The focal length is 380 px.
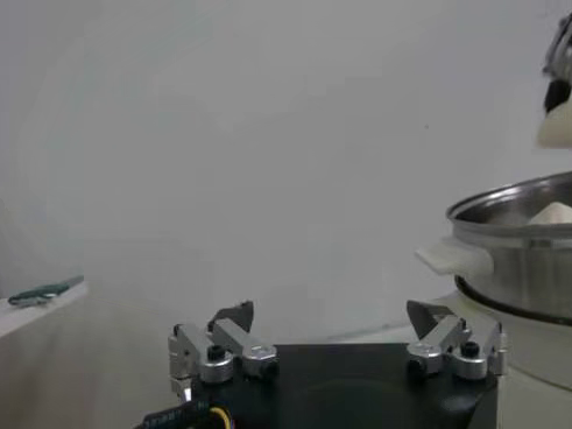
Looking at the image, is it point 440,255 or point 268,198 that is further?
point 268,198

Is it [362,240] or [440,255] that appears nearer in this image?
[440,255]

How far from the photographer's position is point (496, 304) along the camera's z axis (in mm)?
302

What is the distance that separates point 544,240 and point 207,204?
20.54 inches

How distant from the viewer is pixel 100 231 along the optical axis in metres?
0.688

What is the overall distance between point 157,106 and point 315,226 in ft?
1.092

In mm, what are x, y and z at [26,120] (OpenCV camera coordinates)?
(-442, -159, 678)

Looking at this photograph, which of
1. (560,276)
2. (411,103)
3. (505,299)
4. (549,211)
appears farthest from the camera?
(411,103)

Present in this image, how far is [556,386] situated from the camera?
272mm

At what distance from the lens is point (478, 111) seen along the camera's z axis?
24.13 inches

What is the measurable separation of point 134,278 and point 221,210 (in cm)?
19.9

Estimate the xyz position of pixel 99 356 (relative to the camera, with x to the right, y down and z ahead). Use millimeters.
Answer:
(-339, 258, 714)

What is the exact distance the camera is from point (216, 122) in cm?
65.2

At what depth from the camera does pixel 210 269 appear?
26.82 inches

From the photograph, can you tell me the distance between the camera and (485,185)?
62.6 cm

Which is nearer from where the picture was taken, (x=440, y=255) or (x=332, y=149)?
(x=440, y=255)

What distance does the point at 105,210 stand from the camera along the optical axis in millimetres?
684

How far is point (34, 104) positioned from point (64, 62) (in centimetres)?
8.9

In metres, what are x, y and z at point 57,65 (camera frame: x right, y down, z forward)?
(-0.381, -0.248, 0.664)

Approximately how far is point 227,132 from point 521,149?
49.3 centimetres

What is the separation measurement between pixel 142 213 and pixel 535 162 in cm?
67.4

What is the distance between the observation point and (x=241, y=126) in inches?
25.57

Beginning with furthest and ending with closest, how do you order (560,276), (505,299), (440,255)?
(440,255), (505,299), (560,276)
